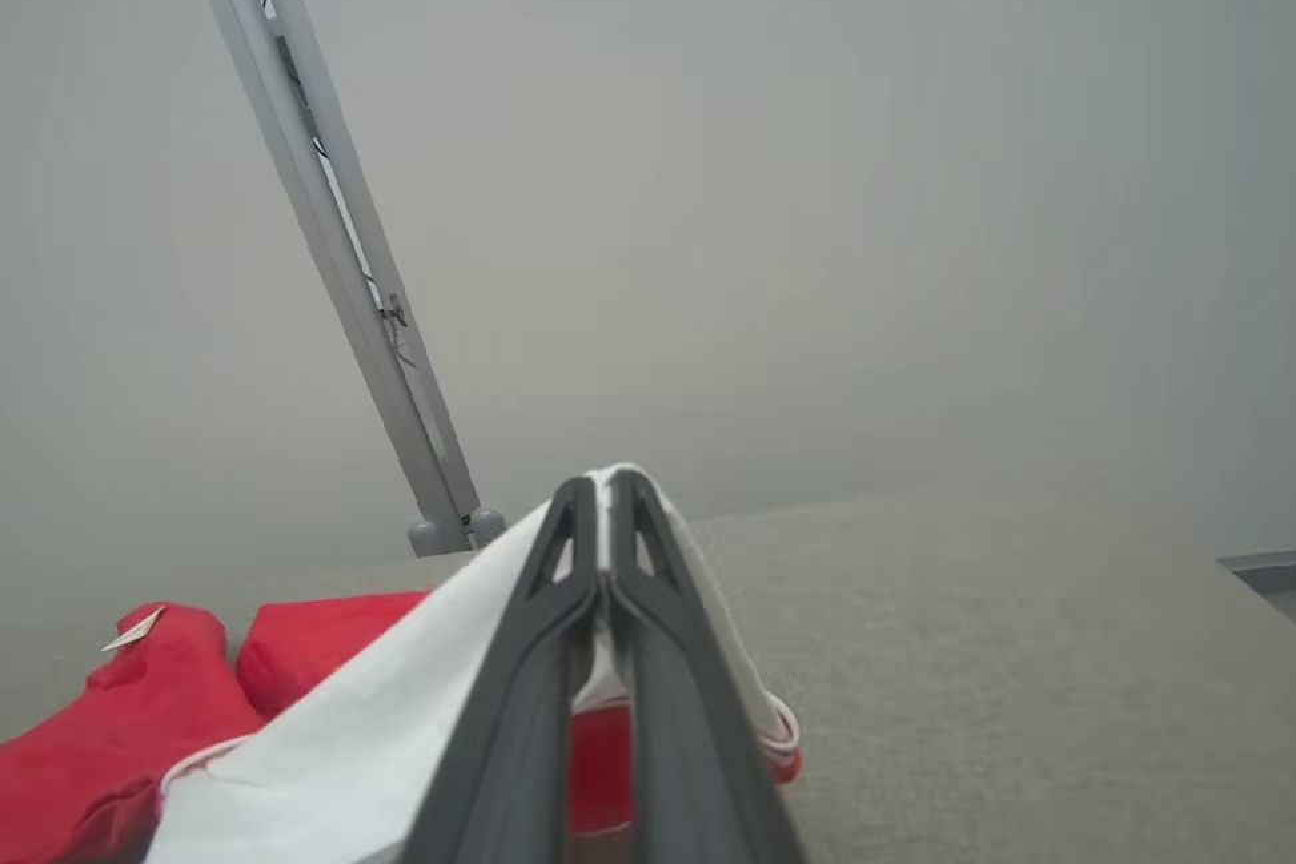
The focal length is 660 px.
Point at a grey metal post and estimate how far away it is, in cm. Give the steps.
Location: (368, 293)
Endpoints: (305, 234), (375, 208)
Span in the image = √((375 − 305)² + (234 − 208)²) = 75 px
True span ≈ 7.4 cm
Depth = focal length × true span / span in the image = 660 × 7.4 / 75 = 65.1 cm
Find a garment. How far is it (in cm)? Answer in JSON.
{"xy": [43, 799], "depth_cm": 25.8}
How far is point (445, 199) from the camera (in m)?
0.620
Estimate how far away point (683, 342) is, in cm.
65.0
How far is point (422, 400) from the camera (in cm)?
71.3
